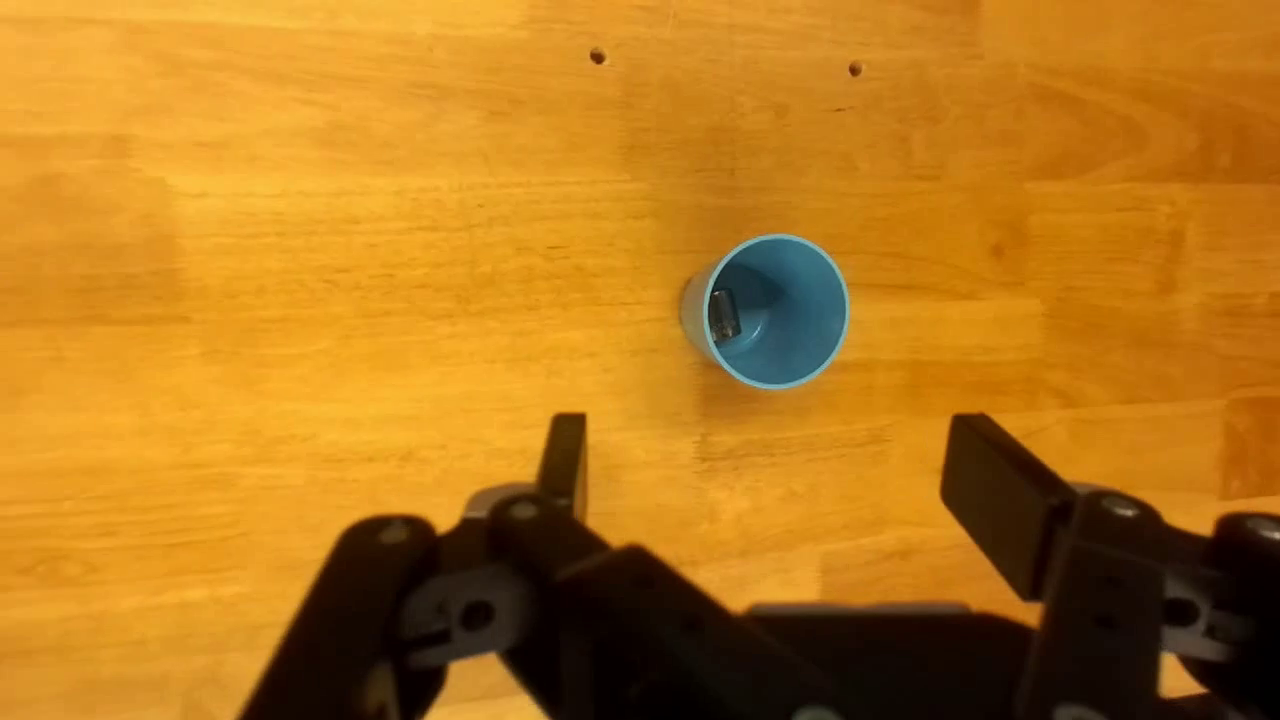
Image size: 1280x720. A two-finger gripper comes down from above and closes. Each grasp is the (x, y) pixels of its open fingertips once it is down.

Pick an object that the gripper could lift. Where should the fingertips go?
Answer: [[726, 386], [734, 232]]

